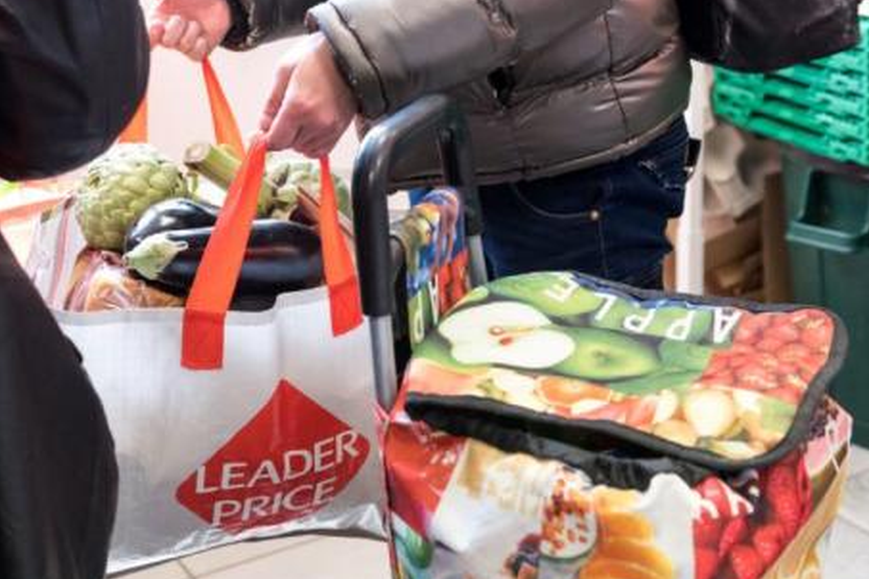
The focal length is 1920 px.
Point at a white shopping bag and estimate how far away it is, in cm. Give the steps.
Pixel: (231, 397)
Edges: (70, 206), (311, 532)
Size in the image = sqrt((311 - 70)**2 + (532 - 206)**2) = 405 px
Actual size ~ 44.8 cm
Distance = focal length * actual size / size in the image = 1920 * 44.8 / 405 = 212.4 cm
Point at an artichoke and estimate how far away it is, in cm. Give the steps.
Pixel: (123, 192)
Edges: (81, 231), (165, 158)
Size in the image = sqrt((165 - 81)**2 + (231 - 158)**2) = 111 px
Actual size ~ 13.2 cm
Distance = focal length * actual size / size in the image = 1920 * 13.2 / 111 = 228.3 cm
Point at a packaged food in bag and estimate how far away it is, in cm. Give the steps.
Pixel: (112, 286)
Edges: (71, 277), (183, 303)
Size in the image = sqrt((183 - 71)**2 + (303 - 277)**2) = 115 px
Actual size ~ 12.9 cm
Distance = focal length * actual size / size in the image = 1920 * 12.9 / 115 = 215.4 cm
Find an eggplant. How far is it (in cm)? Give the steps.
Pixel: (261, 261)
Edges: (125, 259), (323, 261)
Size in the image = sqrt((323 - 125)**2 + (261 - 259)**2) = 198 px
Actual size ~ 22.1 cm
Distance = focal length * actual size / size in the image = 1920 * 22.1 / 198 = 214.3 cm
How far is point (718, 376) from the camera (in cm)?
164.7
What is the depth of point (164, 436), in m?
2.106
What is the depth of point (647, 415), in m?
1.605
